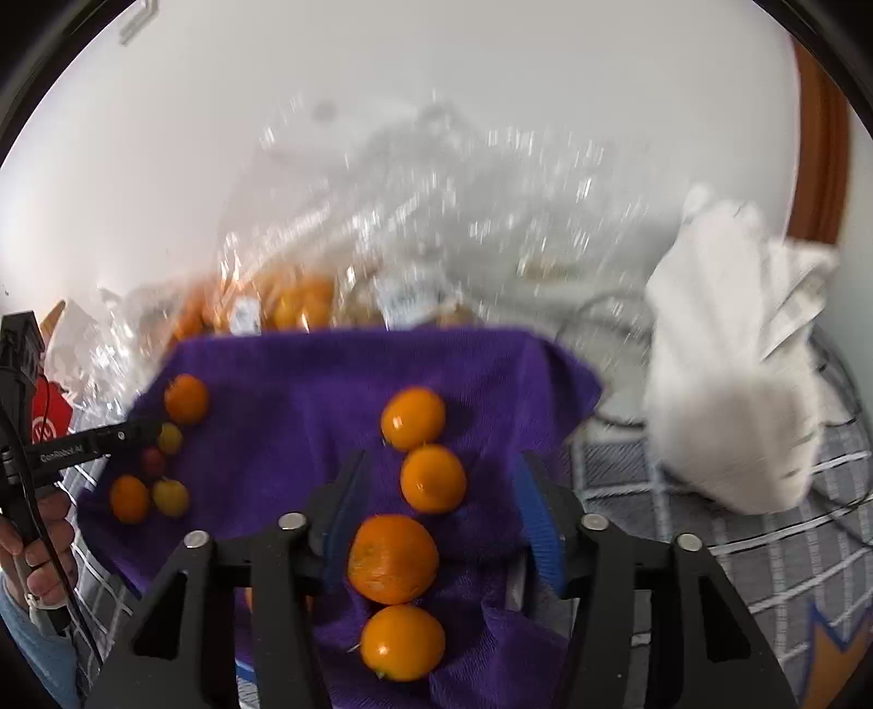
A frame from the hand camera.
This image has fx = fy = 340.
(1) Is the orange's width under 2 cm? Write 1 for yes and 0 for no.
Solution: 0
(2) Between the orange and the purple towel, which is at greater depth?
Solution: the purple towel
